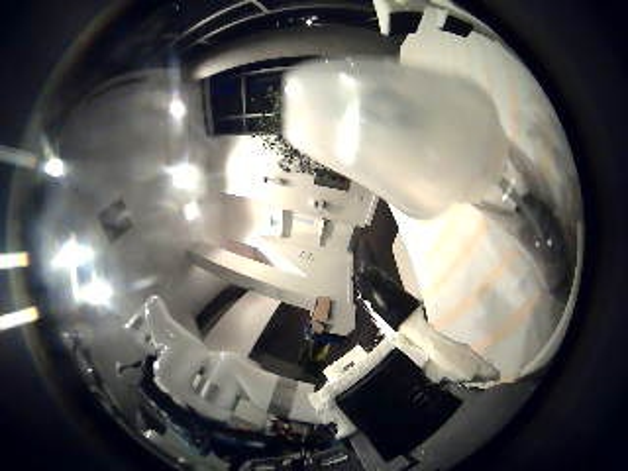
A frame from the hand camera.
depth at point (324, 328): 2.36 m
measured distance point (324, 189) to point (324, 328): 2.66 m
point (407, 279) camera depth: 0.76 m
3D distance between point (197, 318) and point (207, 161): 4.62 m
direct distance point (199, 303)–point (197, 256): 1.68 m
